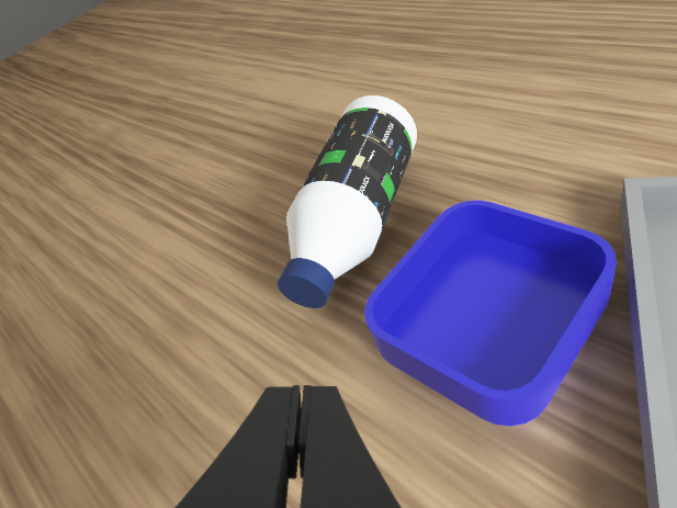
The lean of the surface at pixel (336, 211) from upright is 50 deg.
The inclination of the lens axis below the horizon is 44 deg.
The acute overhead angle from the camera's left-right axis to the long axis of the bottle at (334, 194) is 70 deg.
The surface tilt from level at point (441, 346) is 0 deg.
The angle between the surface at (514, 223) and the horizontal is 90 deg.
